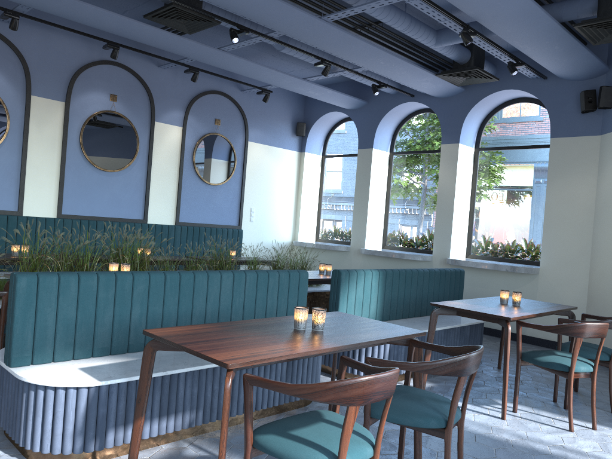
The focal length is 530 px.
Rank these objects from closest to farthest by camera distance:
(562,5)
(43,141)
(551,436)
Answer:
(551,436) < (562,5) < (43,141)

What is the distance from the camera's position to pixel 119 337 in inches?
126

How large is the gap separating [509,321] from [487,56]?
464 cm

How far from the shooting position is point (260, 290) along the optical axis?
3.98 m

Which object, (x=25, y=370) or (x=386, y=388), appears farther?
(x=25, y=370)

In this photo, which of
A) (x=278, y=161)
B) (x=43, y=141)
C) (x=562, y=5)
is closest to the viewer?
(x=562, y=5)

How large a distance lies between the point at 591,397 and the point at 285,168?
6.87 m

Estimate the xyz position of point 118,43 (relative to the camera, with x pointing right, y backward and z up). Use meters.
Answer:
(-2.44, -6.89, 2.42)

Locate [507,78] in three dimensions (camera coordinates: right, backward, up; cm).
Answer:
(277, -729, 208)

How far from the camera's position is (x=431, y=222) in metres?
8.59

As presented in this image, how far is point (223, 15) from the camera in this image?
6087 millimetres

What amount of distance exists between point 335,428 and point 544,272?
546 cm

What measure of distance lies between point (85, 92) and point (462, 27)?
16.1ft

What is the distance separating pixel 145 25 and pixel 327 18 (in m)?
2.14

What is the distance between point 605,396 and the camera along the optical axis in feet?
15.6

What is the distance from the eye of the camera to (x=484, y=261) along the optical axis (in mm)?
7444

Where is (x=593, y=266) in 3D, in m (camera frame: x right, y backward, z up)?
(3.45, -6.37, -0.44)

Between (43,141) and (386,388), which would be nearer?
(386,388)

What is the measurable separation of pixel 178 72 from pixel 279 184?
270cm

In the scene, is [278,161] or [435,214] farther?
[278,161]

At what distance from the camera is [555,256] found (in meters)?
6.73

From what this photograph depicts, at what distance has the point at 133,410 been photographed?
286cm

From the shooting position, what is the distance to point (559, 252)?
6700 mm
